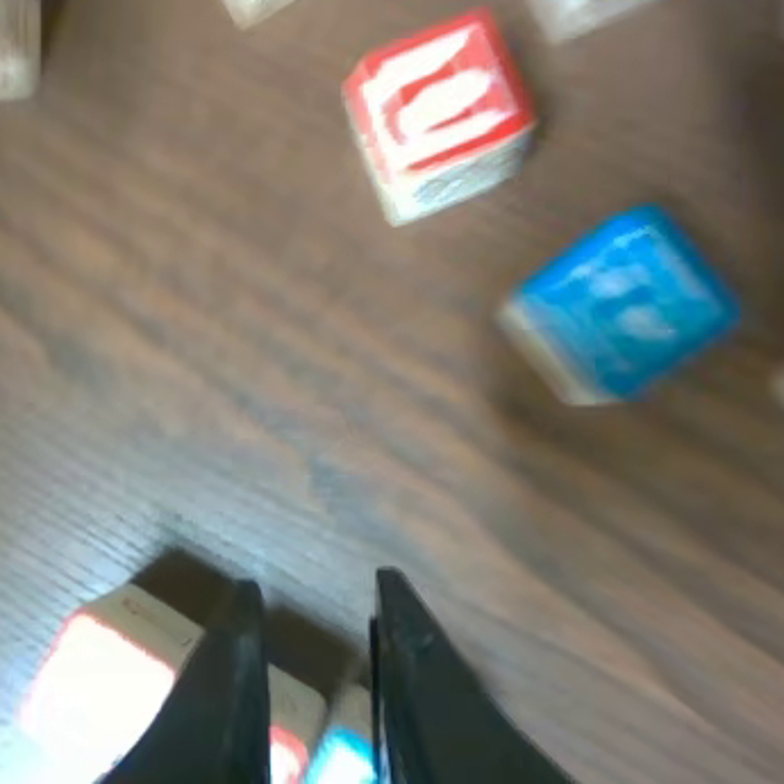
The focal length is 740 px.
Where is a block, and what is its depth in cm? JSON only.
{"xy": [626, 307], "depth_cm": 15.3}
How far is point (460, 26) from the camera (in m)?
0.17
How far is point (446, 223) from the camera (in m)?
0.19
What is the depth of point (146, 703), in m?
0.16
